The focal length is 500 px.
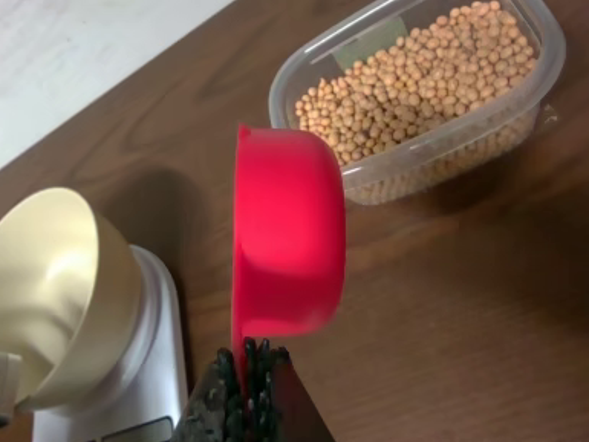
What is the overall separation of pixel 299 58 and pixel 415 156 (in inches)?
4.58

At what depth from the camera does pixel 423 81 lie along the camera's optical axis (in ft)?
1.020

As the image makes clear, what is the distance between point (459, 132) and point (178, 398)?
244mm

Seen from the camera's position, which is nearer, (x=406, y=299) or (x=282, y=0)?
(x=406, y=299)

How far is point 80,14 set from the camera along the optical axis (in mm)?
494

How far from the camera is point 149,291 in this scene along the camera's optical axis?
36.2 cm

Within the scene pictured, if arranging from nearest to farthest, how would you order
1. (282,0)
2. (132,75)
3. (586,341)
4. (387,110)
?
(586,341) → (387,110) → (282,0) → (132,75)

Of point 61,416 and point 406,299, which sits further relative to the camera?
point 61,416

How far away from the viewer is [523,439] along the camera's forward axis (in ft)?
0.842

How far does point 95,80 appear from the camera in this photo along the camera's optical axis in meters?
0.560

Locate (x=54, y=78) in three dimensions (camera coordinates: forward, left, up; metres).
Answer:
(0.544, 0.278, 0.165)

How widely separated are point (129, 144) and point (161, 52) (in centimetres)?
12.1

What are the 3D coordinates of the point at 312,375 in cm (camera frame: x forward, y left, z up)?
(31.8, -1.1, -9.8)

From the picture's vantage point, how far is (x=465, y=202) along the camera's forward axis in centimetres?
31.9

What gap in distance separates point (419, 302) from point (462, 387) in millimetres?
53

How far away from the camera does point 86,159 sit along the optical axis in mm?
545

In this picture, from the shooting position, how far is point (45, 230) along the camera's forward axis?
386 millimetres

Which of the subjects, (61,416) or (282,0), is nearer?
(61,416)

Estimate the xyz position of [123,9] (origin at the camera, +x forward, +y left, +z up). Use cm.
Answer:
(50.3, 18.0, 22.3)

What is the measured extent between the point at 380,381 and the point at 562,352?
9.4 centimetres

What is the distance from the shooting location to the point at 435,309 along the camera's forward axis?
30.1 cm

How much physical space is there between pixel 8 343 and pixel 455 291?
343mm

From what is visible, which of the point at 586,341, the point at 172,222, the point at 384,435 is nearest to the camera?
the point at 586,341
